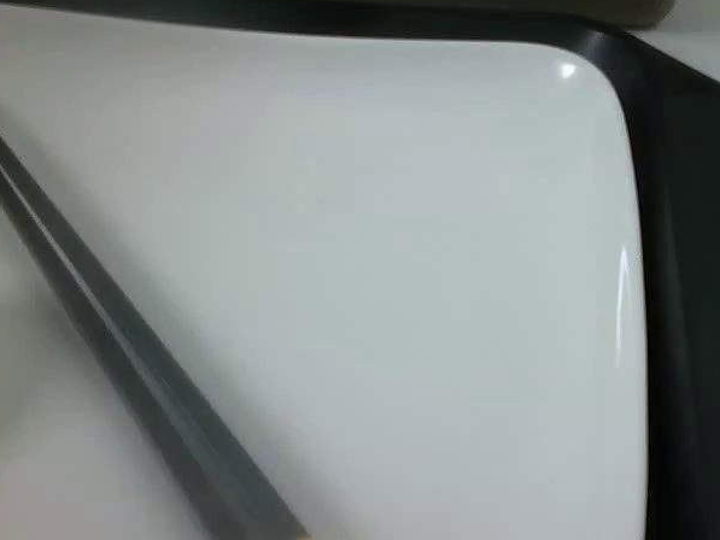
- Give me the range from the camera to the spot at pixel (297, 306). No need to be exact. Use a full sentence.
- Judging by eye, the spot at pixel (297, 306) is 29 centimetres from the camera.
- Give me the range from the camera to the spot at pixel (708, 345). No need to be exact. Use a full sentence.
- Judging by eye, the spot at pixel (708, 345) is 24 centimetres from the camera.
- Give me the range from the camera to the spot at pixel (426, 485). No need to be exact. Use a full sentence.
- Judging by eye, the spot at pixel (426, 485) is 24 centimetres from the camera.
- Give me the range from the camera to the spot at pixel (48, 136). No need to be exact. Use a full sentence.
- Judging by eye, the spot at pixel (48, 136) is 34 centimetres from the camera.
